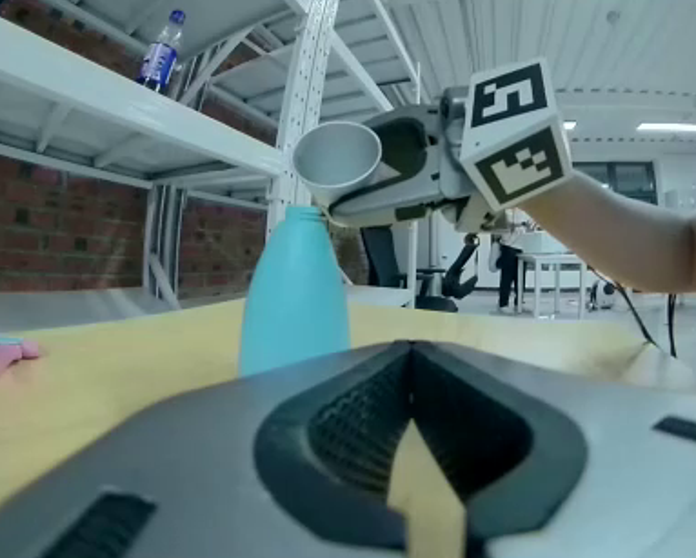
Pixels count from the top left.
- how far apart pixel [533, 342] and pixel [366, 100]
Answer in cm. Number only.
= 103.9
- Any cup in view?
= yes
